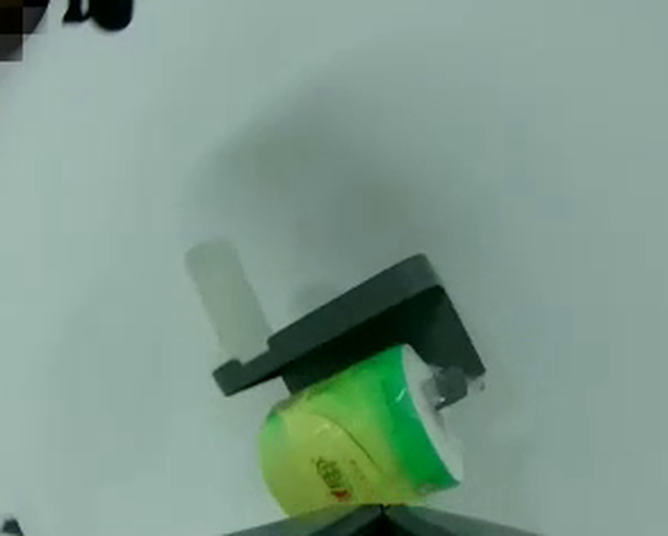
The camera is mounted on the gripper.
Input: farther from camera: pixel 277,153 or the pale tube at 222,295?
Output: Pixel 277,153 is more distant.
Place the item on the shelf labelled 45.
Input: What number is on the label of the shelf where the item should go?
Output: The item should go on the shelf labelled 45.
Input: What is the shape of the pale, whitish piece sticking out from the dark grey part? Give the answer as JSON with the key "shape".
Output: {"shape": "cylinder"}
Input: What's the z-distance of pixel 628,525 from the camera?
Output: I'd say 17.9 cm.
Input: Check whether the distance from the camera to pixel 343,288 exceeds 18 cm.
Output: Yes
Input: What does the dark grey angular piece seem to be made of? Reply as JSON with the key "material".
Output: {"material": "plastic"}
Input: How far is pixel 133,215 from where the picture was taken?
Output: Pixel 133,215 sits about 40.6 cm away.
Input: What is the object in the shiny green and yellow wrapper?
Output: It looks like a new roll of paper, still in its wrapper.
